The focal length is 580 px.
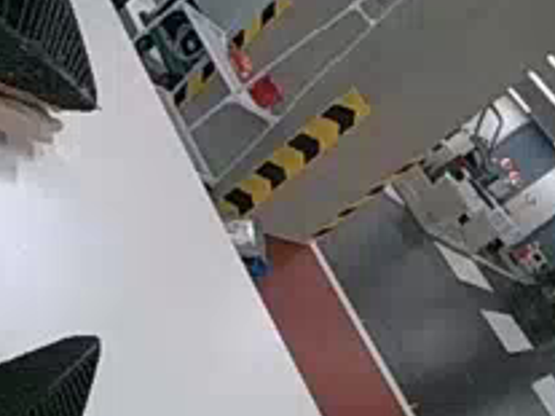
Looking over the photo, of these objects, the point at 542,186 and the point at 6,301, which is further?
the point at 542,186

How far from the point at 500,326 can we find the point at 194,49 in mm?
5238

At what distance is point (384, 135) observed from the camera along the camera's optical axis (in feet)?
8.463

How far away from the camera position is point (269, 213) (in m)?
2.702

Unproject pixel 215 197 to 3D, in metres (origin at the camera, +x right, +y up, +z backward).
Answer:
(-0.263, 0.046, -2.564)

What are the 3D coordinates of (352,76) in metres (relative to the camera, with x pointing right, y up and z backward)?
(0.304, 0.527, -2.332)

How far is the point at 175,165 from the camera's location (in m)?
0.567

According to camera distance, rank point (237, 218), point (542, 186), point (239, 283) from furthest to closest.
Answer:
1. point (542, 186)
2. point (237, 218)
3. point (239, 283)

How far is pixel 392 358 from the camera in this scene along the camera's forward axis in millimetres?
3262

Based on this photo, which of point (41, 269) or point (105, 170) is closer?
point (41, 269)

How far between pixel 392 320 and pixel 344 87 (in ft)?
6.100

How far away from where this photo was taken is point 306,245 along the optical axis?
10.922 ft

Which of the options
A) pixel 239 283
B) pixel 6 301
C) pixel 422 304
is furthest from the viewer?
pixel 422 304

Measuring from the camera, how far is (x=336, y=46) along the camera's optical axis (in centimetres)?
238.6

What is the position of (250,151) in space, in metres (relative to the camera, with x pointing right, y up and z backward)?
(-0.109, 0.239, -2.504)

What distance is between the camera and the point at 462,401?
12.312 ft

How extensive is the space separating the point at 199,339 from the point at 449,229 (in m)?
7.550

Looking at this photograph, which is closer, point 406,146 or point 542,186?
point 406,146

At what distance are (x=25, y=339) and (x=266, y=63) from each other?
7.824 feet

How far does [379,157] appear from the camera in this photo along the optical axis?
272.1cm

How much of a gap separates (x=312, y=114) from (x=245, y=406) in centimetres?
206.5

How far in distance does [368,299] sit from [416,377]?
545 mm

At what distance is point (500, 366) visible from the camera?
5.279 metres
